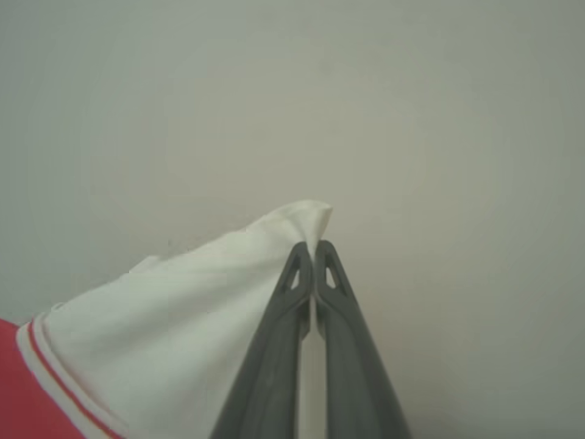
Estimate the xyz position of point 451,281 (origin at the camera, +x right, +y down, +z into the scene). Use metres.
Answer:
(0.221, 0.086, 0.385)

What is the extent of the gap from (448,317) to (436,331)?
0.091 feet

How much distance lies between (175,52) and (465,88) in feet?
1.319

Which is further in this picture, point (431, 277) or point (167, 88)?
point (167, 88)

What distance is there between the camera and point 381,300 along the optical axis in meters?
0.424

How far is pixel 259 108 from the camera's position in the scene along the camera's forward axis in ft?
1.437

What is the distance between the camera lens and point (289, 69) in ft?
1.374

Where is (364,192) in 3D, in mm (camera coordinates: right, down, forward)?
(102, -38, 414)

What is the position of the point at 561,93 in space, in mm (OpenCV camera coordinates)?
(319, -152, 322)

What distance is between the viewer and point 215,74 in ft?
1.467

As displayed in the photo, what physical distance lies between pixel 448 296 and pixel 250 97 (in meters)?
0.394

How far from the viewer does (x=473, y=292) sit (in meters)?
0.377

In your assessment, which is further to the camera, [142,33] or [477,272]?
[142,33]

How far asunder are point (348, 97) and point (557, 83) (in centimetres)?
25.2

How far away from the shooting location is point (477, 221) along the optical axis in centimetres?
36.6

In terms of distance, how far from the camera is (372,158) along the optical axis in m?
0.404

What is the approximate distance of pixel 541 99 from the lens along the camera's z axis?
1.089 ft

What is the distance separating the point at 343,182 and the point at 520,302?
291 millimetres

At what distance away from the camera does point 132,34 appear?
18.60 inches

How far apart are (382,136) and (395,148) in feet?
0.078

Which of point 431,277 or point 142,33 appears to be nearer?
point 431,277
